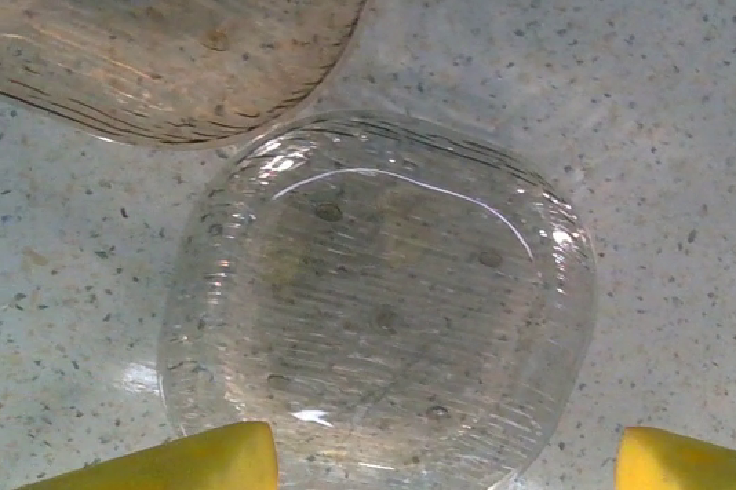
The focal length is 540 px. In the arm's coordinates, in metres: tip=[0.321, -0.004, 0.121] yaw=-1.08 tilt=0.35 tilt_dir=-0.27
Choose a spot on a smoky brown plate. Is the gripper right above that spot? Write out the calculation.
Smoky brown plate: pixel (177, 25)
Where the gripper would land: (372, 288)
Offset right in the picture: about -0.059 m
Offset up in the picture: about 0.088 m
Picture right, in the arm's axes = (cos(yaw), sin(yaw)) = (cos(-1.08), sin(-1.08)) = (0.471, -0.882)
Picture up, in the arm's axes = (-sin(yaw), cos(yaw)) = (0.882, 0.471)
Move = offset right * picture right + offset up * picture up = -0.059 * (0.471, -0.882) + 0.088 * (0.882, 0.471) = (0.050, 0.093) m
Target = tip + move = (0.321, -0.004) + (0.050, 0.093) = (0.371, 0.089) m
Length of the move = sqrt(0.050^2 + 0.093^2) = 0.106 m
Lined up (within 0.02 m)? 0.106 >= 0.02, so no
